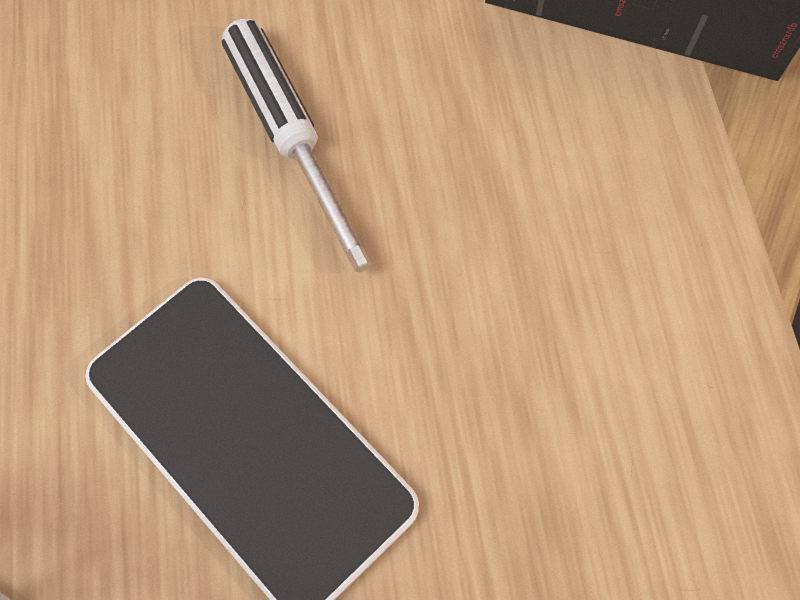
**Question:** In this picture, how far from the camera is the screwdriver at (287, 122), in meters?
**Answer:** 0.427

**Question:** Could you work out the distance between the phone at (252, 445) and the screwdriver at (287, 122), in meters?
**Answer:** 0.153

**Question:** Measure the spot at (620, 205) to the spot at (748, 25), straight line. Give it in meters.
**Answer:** 0.106

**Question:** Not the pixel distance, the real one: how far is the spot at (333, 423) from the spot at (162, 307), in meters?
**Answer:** 0.095

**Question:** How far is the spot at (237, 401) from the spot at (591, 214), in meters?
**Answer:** 0.188

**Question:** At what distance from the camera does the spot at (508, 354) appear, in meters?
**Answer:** 0.406

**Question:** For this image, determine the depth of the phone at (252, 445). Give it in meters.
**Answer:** 0.382

